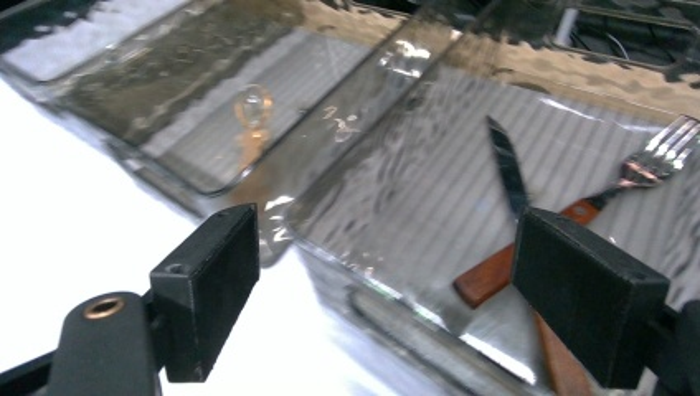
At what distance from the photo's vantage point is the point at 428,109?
22.3 centimetres

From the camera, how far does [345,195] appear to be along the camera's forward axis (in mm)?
181

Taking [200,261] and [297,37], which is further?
[297,37]

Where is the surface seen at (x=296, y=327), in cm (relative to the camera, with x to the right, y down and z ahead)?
(-2.9, 7.1, 19.5)

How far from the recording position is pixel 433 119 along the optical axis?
240mm

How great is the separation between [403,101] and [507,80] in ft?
0.538

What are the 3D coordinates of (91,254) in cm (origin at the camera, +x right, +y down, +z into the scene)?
(-17.5, 3.8, 24.1)

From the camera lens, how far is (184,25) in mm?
289

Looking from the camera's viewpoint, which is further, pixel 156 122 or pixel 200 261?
pixel 156 122

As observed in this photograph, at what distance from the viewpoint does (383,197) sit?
0.231m

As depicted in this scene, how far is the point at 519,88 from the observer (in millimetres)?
293

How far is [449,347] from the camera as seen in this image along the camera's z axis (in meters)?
0.122

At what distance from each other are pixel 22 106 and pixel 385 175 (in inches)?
15.42

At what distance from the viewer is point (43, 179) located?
293 mm

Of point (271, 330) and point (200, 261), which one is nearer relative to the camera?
point (200, 261)

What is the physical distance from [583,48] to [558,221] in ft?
0.838

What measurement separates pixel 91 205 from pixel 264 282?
161 mm
